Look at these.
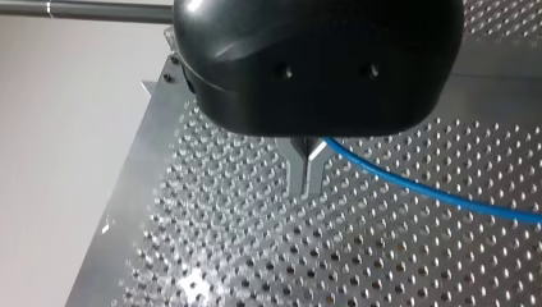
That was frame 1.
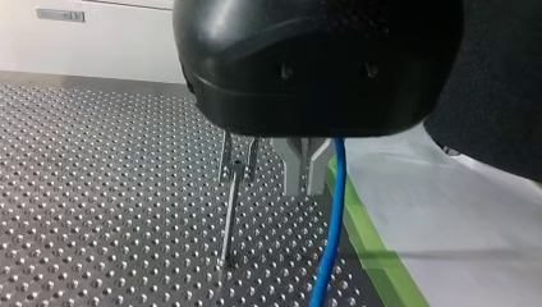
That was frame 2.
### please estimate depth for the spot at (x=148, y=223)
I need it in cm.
43.6 cm.

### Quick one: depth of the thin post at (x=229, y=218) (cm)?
37.1 cm.

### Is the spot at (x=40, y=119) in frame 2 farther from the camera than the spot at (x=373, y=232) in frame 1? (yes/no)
Yes.

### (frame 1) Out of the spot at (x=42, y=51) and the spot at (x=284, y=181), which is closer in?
The spot at (x=284, y=181).

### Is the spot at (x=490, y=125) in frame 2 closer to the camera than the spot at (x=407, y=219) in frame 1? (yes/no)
No.

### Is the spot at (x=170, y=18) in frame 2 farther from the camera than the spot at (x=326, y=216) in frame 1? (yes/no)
Yes.

